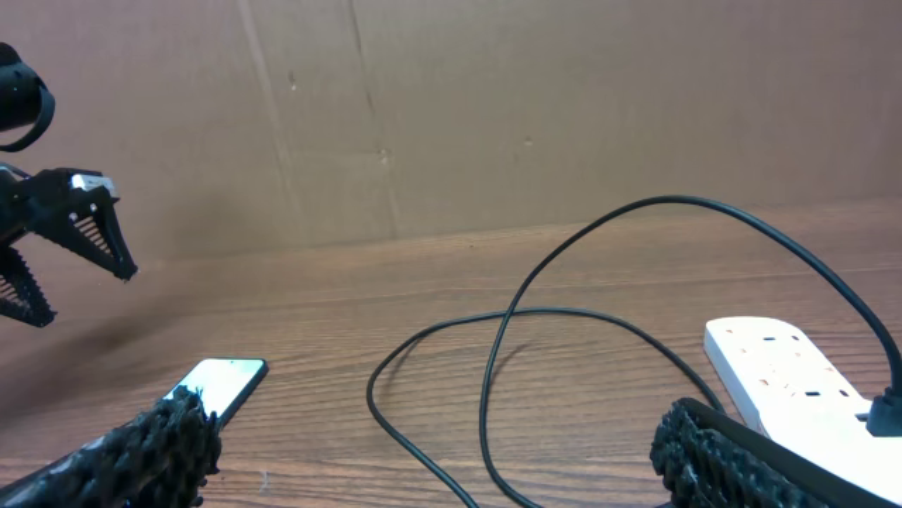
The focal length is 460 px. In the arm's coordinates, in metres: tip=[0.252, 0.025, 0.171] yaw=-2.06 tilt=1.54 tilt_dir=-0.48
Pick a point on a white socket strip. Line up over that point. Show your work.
White socket strip: pixel (804, 374)
Going straight down, the gripper lands: below the picture
Offset right in the picture ≈ 0.208 m
Offset up in the picture ≈ 0.160 m
Picture right, in the arm's axes = (cos(yaw), sin(yaw)) = (cos(-2.06), sin(-2.06)) = (-0.470, -0.883)
Picture up, in the arm's axes = (-sin(yaw), cos(yaw)) = (0.883, -0.470)
Move = offset right × picture right + offset up × picture up = 0.208 × (-0.470, -0.883) + 0.160 × (0.883, -0.470) = (0.044, -0.259) m
Target = tip + move = (0.252, 0.025) + (0.044, -0.259) = (0.296, -0.234) m
Length of the move = √(0.044² + (-0.259)²) = 0.263 m
Lined up before the move (within 0.02 m)? 0.263 ≥ 0.02, so no
